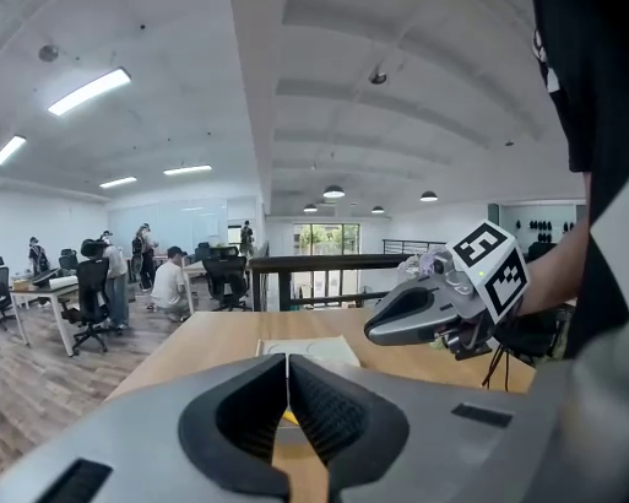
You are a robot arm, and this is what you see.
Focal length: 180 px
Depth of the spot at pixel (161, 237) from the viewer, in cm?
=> approx. 432.1 centimeters
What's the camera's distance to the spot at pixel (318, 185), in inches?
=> approx. 254.5 inches
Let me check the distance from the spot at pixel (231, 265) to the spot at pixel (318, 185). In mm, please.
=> approx. 5251 millimeters
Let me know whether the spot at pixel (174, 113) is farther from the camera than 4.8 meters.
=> no
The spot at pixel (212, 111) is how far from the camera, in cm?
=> approx. 290.0 centimeters
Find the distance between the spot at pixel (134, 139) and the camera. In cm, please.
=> approx. 277.8 centimeters
